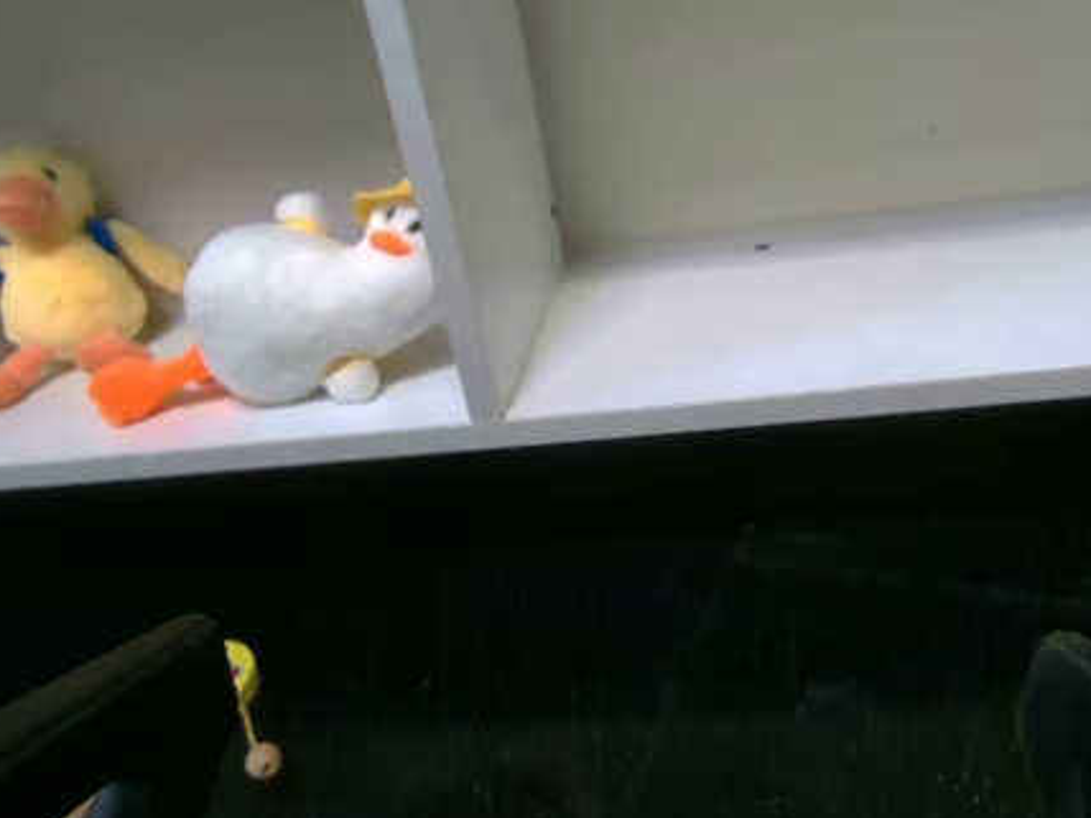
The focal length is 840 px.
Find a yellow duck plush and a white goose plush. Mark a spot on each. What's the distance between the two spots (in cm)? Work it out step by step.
Yellow duck plush: pixel (44, 273), depth ≈ 41.4 cm
White goose plush: pixel (302, 299), depth ≈ 33.0 cm
Difference across the image ≈ 16.4 cm
Depth difference = 41.4 − 33.0 = 8.4 cm
Distance = √(difference across the image² + depth difference²) = √(16.4² + 8.4²) = 18.4 cm
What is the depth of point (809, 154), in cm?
43.8
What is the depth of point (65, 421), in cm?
37.6
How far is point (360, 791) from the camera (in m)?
0.29
